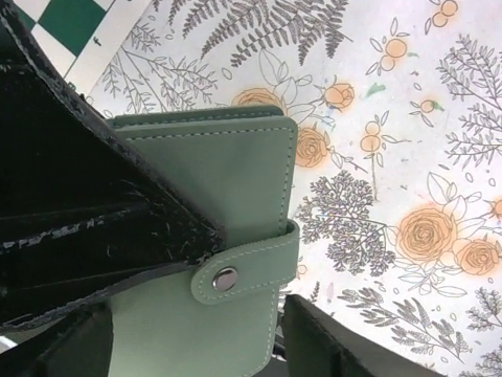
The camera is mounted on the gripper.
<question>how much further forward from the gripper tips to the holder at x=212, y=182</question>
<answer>27 millimetres</answer>
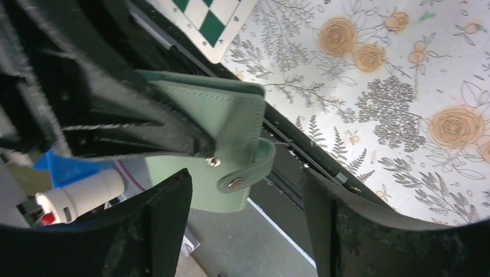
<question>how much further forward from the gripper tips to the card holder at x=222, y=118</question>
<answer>18 millimetres</answer>
